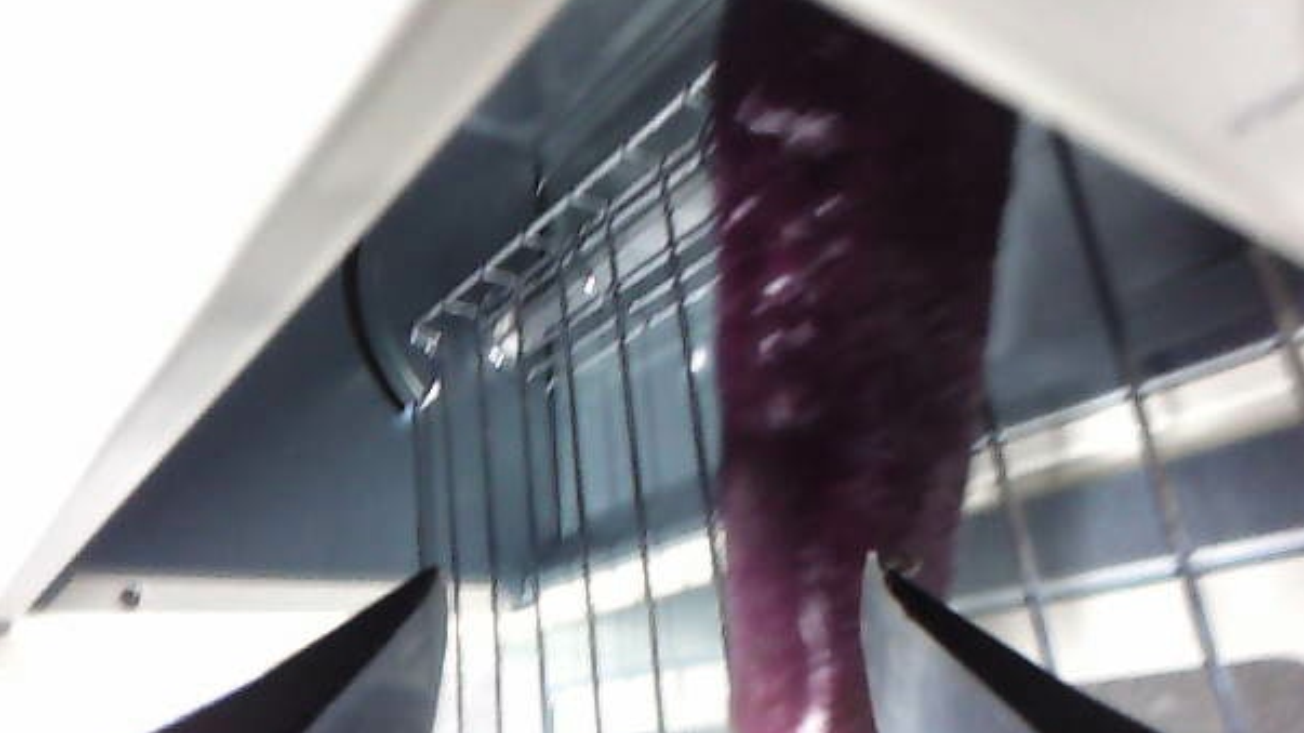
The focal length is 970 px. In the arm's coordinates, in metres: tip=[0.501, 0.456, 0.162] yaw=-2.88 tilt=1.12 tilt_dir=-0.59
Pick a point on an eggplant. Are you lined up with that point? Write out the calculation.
Eggplant: at (859, 158)
Where the gripper would land, going straight down: (769, 608)
Offset right in the picture: about 0.036 m
Offset up in the picture: about 0.053 m
Picture right, in the arm's axes = (cos(yaw), sin(yaw)) = (cos(-2.88), sin(-2.88)) = (-0.966, -0.259)
Picture up, in the arm's axes = (-sin(yaw), cos(yaw)) = (0.259, -0.966)
Move = offset right * picture right + offset up * picture up = 0.036 * (-0.966, -0.259) + 0.053 * (0.259, -0.966) = (-0.021, -0.061) m
Target = tip + move = (0.501, 0.456) + (-0.021, -0.061) = (0.480, 0.395) m
Distance to move = sqrt((-0.021)^2 + (-0.061)^2) = 0.065 m
Lined up (within 0.02 m)? 0.065 >= 0.02, so no
